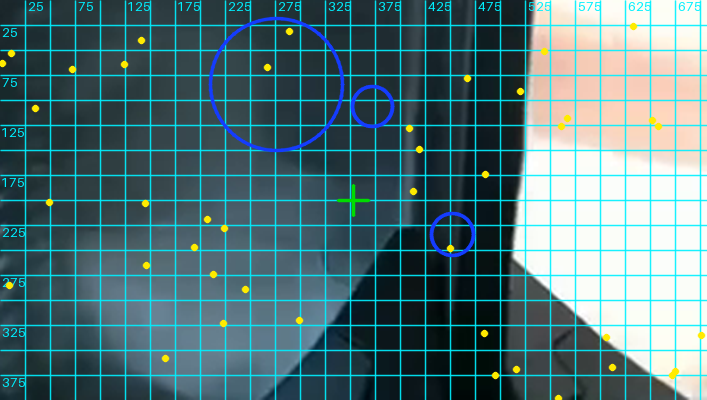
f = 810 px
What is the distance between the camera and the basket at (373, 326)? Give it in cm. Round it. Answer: 8 centimeters
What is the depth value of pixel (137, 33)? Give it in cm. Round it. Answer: 21 centimeters
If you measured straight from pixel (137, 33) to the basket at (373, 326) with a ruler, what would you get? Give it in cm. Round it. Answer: 15 centimeters
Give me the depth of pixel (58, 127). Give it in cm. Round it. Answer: 22 centimeters
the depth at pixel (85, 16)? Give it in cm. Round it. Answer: 21 centimeters
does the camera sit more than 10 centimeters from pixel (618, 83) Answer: Yes
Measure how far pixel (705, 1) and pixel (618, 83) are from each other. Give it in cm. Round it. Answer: 3 centimeters
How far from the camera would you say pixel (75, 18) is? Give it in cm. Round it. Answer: 21 centimeters
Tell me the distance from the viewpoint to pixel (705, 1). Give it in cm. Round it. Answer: 21 centimeters
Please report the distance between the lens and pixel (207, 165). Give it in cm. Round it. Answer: 22 centimeters
